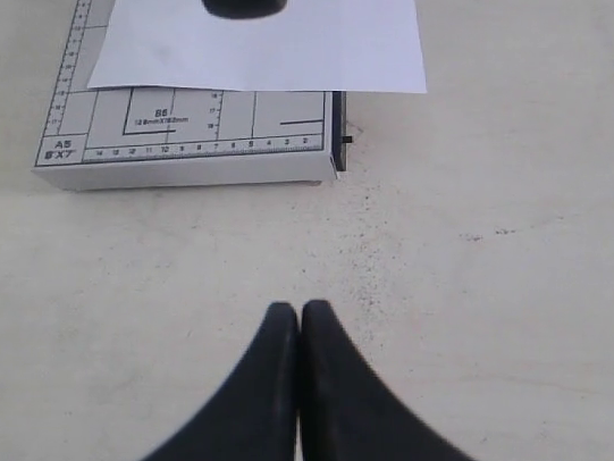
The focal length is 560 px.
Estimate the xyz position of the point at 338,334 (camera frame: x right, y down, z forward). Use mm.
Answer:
(6, 18, 101)

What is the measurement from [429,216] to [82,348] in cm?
20.4

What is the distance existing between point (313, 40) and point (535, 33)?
0.434 feet

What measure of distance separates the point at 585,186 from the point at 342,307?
0.139 meters

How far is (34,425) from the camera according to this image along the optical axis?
1.005 ft

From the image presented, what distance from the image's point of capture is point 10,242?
35.2 cm

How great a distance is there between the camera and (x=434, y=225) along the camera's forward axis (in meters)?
0.300

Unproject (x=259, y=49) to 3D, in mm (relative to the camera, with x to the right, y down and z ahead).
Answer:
(-28, -105, 319)

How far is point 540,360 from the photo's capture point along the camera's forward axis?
0.267 m

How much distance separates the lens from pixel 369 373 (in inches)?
3.51

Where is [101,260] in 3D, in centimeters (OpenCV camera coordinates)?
(-12.2, 1.8, 33.3)

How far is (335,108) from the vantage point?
0.295 metres

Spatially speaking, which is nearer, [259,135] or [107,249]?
[259,135]

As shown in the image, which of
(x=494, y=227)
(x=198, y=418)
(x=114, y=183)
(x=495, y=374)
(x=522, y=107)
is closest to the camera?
(x=198, y=418)

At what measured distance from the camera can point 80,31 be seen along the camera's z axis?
35.3 cm

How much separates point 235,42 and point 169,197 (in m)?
0.101

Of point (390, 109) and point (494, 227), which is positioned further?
point (390, 109)

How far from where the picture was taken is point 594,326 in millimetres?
268

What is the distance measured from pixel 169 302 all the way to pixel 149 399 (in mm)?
50

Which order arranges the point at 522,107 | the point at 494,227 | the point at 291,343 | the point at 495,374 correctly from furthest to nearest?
the point at 522,107
the point at 494,227
the point at 495,374
the point at 291,343

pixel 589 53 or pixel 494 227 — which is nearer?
pixel 494 227

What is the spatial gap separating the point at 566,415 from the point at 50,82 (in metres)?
0.377

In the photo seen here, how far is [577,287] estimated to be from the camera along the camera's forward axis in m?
0.275
